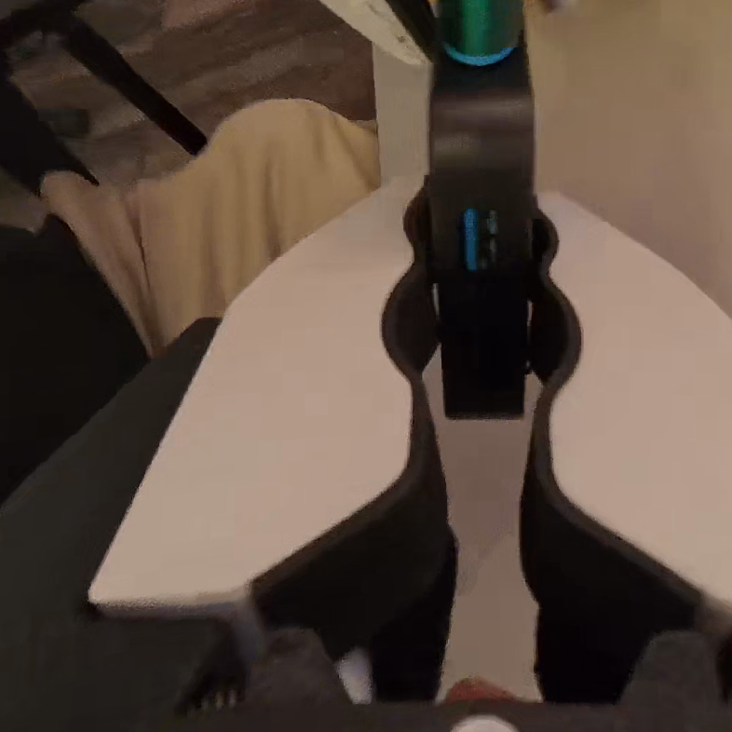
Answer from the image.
Along the camera's viewing axis, the small black HDMI switch at column 479, row 325 is 11 centimetres out.
Compared with the point at column 268, row 549, the point at column 120, row 120 is farther from the lens by 159 centimetres.
Comparing the point at column 233, row 552 with the point at column 698, row 19, the nearer to the camera is the point at column 233, row 552.
The small black HDMI switch at column 479, row 325 and the point at column 698, row 19 sit about 30 centimetres from each other.
